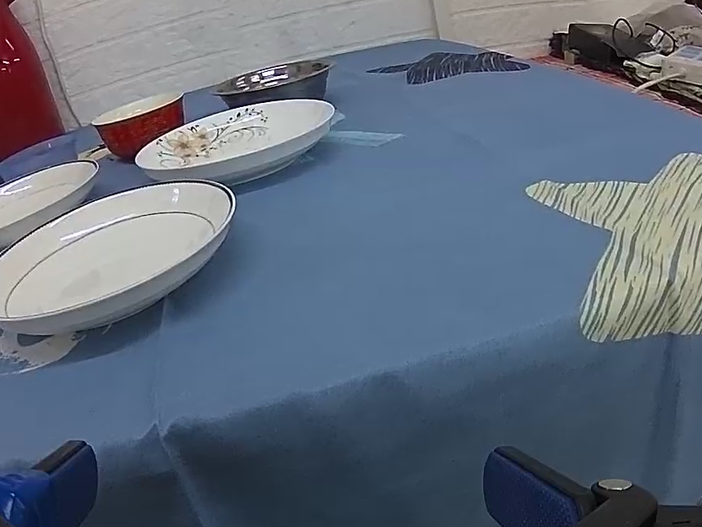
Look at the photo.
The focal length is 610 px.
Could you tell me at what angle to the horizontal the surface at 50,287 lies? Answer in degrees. 9°
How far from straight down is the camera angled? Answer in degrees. 62°
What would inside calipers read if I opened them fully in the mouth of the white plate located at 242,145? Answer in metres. 0.174 metres
